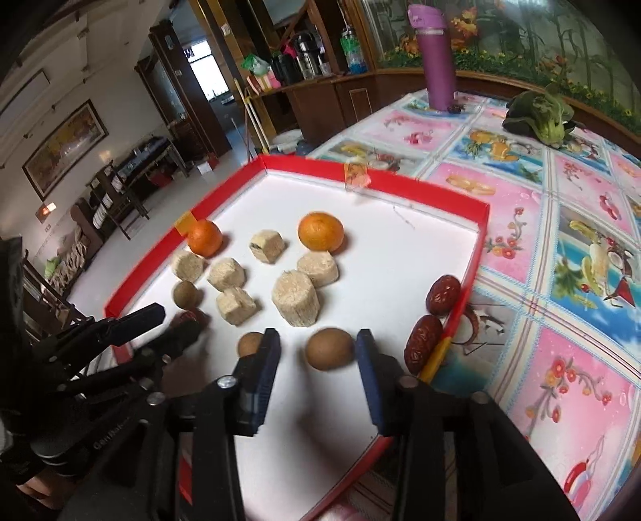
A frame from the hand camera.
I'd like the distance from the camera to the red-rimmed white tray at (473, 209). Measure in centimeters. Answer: approx. 15.1 cm
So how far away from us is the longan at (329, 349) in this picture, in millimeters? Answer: approx. 118 mm
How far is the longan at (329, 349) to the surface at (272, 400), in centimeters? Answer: approx. 4.7 cm
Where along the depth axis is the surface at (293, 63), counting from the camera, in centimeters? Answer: approx. 116.3 cm
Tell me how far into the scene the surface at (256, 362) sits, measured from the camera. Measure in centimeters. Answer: approx. 9.2 cm
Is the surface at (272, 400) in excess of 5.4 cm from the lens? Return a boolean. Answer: true
